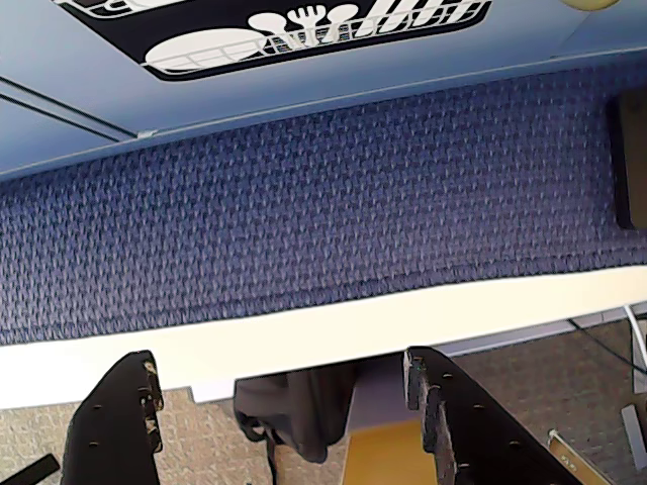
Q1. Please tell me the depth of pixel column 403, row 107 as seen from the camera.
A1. ~9.9 in.

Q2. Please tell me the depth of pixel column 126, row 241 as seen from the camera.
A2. ~10.2 in.

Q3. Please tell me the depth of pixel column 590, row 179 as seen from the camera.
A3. ~9.9 in.

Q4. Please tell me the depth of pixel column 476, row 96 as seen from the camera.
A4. ~9.8 in.

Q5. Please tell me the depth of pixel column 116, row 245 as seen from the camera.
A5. ~10.2 in.

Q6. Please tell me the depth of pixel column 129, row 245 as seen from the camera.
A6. ~10.2 in.

